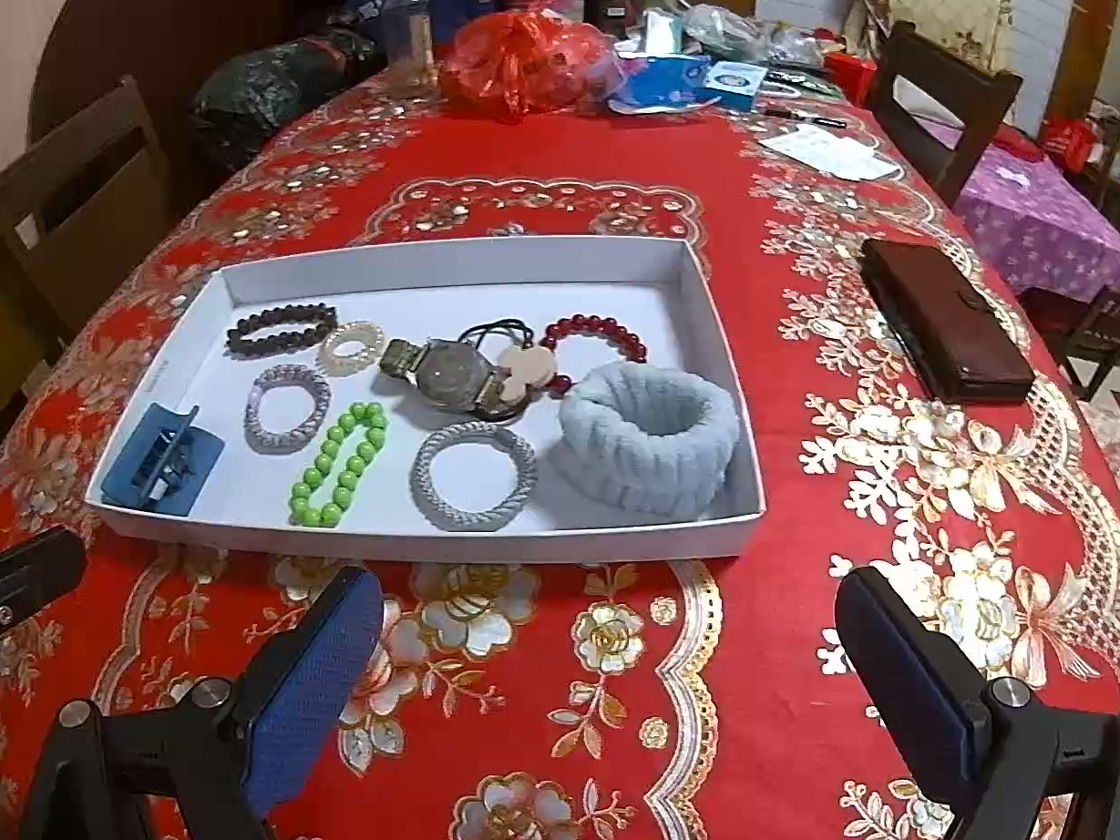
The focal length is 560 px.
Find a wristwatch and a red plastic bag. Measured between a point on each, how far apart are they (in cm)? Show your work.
Wristwatch: at (451, 374), depth: about 27.5 cm
Red plastic bag: at (512, 66), depth: about 58.5 cm
Gap across the image: about 40.6 cm
Depth gap = 58.5 - 27.5 = 31.0 cm
Total distance = sqrt(gap across the image^2 + depth gap^2) = sqrt(40.6^2 + 31.0^2) = 51.1 cm
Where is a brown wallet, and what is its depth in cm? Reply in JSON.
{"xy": [962, 354], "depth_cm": 30.9}
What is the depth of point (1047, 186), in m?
1.601
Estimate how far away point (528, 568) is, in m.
0.233
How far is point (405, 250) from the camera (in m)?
0.345
